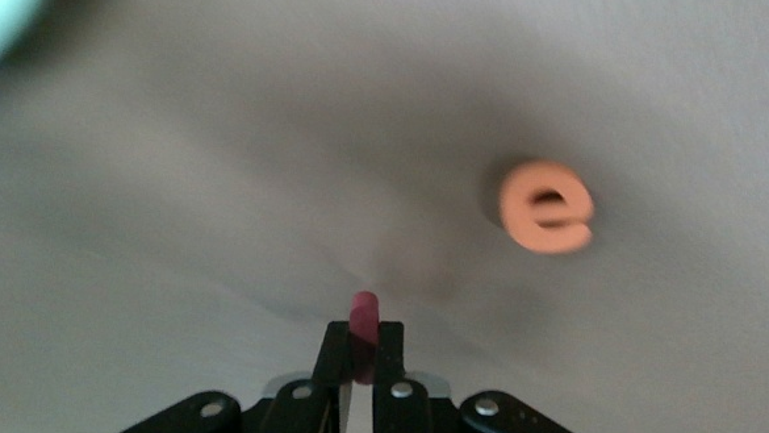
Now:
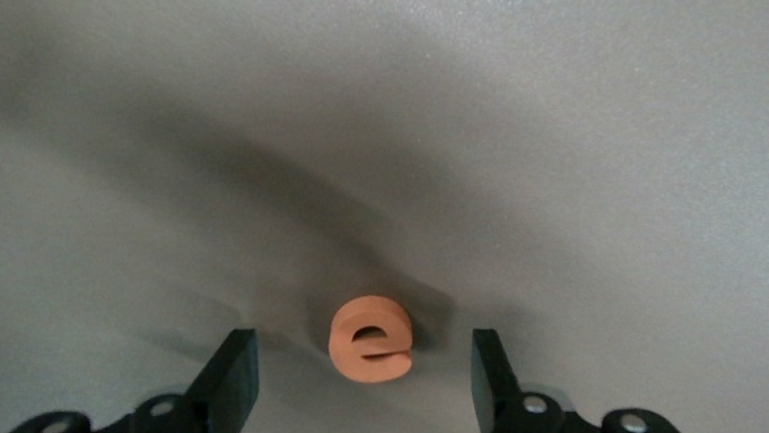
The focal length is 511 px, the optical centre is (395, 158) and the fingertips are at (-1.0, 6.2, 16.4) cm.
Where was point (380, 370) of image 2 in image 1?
[560, 240]
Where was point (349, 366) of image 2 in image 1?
[526, 235]
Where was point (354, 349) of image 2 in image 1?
[529, 216]
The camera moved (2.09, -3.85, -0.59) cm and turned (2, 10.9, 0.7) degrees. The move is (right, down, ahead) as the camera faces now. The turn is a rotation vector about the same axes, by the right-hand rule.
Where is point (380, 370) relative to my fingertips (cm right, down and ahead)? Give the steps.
Match in image 1: (560, 240)
Lens distortion: small
Corrected for the turn = (560, 240) rotated by (-2, -10.9, -0.7) degrees = (459, 253)
Parallax in y = 253 − 370 = -117 px
Pixels from centre = 253 − 158 = 95 px
Depth = (focal length × move down − pixels from centre × move ahead) / parallax = (511 × (-3.85) − 95 × (-0.59)) / (-117) = (-1967.35 − (-56.05)) / (-117) = -1911.3 / (-117) = 16.3 cm
Right of the camera = (x − centre x) × depth / focal length = (380 − 395) × 16.3 / 511 = -0.5 cm
Down from the camera = (y − centre y) × depth / focal length = (370 − 158) × 16.3 / 511 = 6.8 cm
Offset = (right, down, depth) − fingertips = (-0.5, 6.8, 16.3) − (-1.0, 6.2, 16.4) = (0.5, 0.6, -0.1) cm
If I closed now, would that point be between the fingertips? yes
